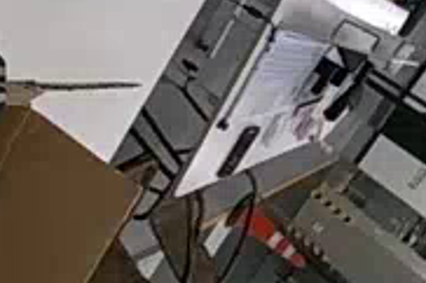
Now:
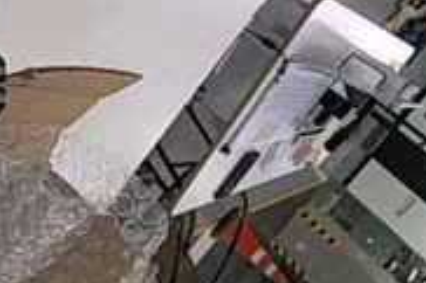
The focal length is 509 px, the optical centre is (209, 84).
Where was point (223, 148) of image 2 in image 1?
[220, 123]
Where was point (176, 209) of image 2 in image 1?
[179, 190]
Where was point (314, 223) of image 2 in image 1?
[329, 203]
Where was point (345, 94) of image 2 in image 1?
[340, 61]
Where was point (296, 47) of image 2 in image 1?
[283, 14]
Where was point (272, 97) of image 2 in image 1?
[265, 67]
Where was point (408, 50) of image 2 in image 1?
[401, 13]
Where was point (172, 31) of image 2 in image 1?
out of view
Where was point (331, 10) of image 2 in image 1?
out of view
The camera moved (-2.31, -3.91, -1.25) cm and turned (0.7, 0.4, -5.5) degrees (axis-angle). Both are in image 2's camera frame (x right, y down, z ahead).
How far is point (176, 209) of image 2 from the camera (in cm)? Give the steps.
In image 1: (179, 190)
Lens distortion: small
Corrected for the turn = (179, 190) rotated by (-0.7, -0.4, 5.5) degrees = (165, 193)
Parallax in y = 193 − 209 = -16 px
Pixels from centre = 193 − 84 = 109 px
Depth = (focal length × move down − pixels from centre × move ahead) ÷ parallax = (509 × (-3.91) − 109 × (-1.25)) ÷ (-16) = (-1990.19 − (-136.25)) ÷ (-16) = -1853.94 ÷ (-16) = 115.9 cm
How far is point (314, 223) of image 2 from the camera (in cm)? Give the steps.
In image 1: (329, 203)
Lens distortion: small
Corrected for the turn = (329, 203) rotated by (-0.7, -0.4, 5.5) degrees = (313, 220)
Parallax in y = 220 − 223 = -3 px, too small to triangulate
Depth ≈ 793.0 cm
